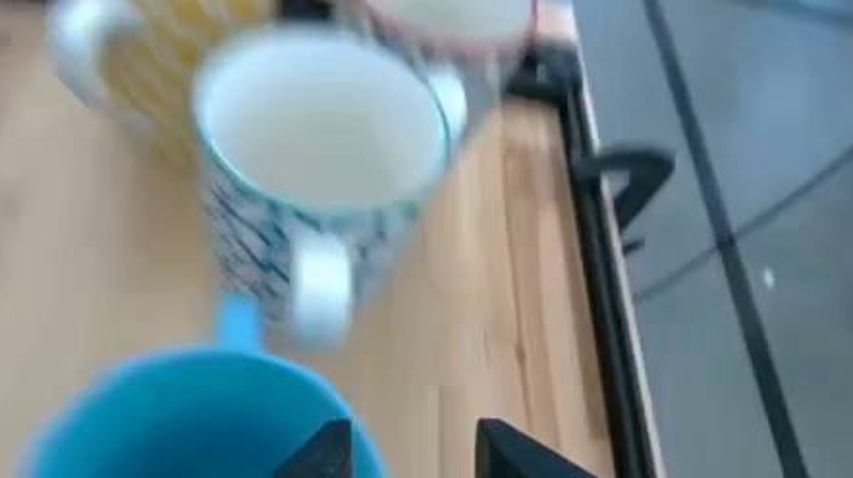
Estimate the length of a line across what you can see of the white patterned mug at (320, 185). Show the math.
Real size ≈ 7.5 cm
Endpoints: (202, 143), (418, 220)
Apparent size = √((418 - 202)² + (220 - 143)²) = 229 px
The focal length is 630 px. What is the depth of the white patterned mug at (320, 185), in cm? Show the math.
Distance from the camera = focal length × real size / apparent size = 630 × 7.5 / 229 = 20.6 cm
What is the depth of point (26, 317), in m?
0.417
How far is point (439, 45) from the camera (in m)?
0.241
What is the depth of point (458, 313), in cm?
49.4
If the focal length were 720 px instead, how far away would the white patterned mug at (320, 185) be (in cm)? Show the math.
Distance from the camera = focal length × real size / apparent size = 720 × 7.5 / 229 = 23.6 cm
